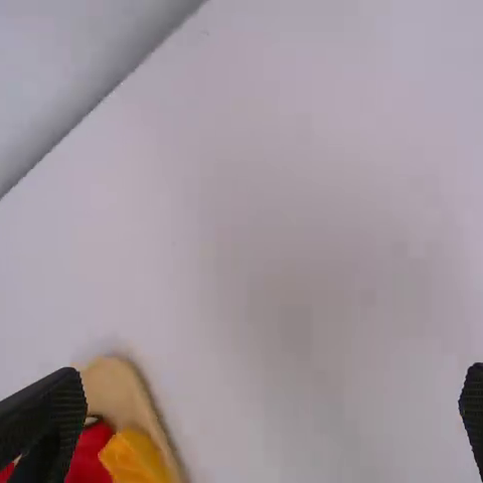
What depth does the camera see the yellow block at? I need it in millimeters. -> 303mm.
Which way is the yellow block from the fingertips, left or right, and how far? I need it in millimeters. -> 111mm left.
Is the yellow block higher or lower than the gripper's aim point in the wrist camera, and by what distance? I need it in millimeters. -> 209mm down.
